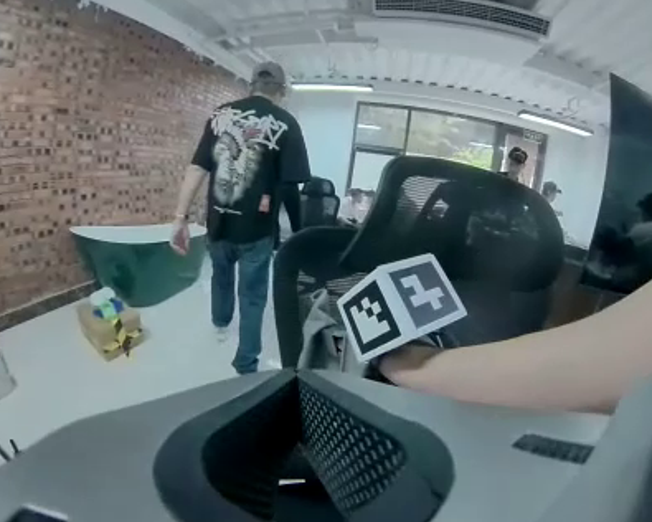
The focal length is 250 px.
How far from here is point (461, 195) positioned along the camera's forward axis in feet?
0.98

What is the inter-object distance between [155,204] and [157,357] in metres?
1.60

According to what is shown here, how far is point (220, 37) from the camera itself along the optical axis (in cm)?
190.9

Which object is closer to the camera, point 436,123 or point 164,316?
point 164,316

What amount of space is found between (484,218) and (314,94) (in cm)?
465.6

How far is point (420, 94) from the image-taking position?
3.23 m

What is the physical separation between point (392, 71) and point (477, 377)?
400.0 cm

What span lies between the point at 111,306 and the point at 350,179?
4033 mm

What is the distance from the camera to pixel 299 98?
156.85 inches

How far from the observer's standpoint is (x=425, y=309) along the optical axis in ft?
0.64

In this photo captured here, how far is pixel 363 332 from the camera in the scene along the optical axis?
0.730 feet

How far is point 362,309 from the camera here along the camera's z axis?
225mm

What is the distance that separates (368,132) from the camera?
3.96 meters

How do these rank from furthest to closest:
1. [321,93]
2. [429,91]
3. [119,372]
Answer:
1. [321,93]
2. [429,91]
3. [119,372]

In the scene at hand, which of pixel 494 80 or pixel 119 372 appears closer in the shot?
pixel 119 372

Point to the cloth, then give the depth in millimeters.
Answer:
[322, 314], 329 millimeters

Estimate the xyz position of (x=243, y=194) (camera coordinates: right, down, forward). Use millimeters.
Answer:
(-359, -291, 1021)

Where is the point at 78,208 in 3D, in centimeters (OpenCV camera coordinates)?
(-188.5, -36.3, 135.3)
